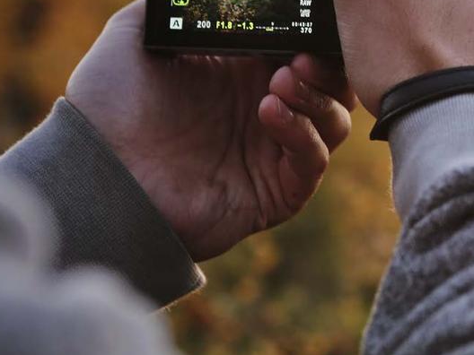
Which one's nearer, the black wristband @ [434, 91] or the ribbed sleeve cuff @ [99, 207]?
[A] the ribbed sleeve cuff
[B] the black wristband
B

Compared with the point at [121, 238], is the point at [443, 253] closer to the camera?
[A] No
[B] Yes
B

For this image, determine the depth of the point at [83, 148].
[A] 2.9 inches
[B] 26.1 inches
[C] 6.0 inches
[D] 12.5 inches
B

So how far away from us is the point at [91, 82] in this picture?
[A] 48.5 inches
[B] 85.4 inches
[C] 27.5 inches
C

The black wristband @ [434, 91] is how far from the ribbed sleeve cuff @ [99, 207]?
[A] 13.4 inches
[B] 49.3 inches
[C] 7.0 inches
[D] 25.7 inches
C

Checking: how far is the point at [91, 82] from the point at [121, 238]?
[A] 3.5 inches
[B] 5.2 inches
A

